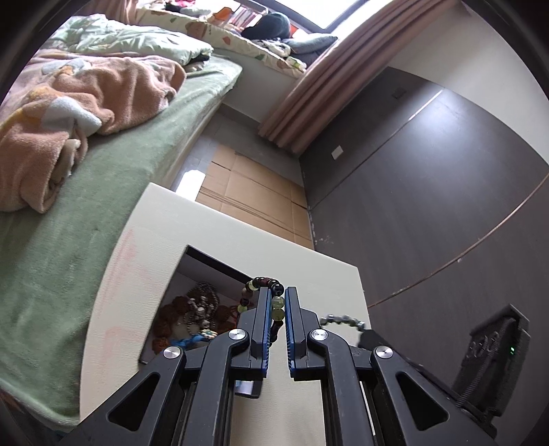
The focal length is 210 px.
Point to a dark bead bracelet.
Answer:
[263, 283]

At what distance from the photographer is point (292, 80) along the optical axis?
4.117 ft

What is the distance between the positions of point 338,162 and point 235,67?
91.4 cm

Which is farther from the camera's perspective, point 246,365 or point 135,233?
point 135,233

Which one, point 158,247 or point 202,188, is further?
point 202,188

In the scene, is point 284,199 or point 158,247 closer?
point 158,247

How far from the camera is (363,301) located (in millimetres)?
396

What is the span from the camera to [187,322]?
18.6 cm

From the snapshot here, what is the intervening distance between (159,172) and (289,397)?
15.83 inches

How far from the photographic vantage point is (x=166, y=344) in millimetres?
154

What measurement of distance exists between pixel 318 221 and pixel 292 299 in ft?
3.812

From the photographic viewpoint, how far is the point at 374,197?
919mm

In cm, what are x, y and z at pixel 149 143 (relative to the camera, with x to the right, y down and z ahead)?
(-22.1, -16.6, 29.3)

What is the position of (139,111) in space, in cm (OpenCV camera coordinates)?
(-25.6, -23.7, 28.0)

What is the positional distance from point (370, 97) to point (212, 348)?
167.0cm

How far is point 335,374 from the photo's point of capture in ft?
0.187

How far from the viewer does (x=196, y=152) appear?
41.41 inches

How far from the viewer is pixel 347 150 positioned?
122.0 cm
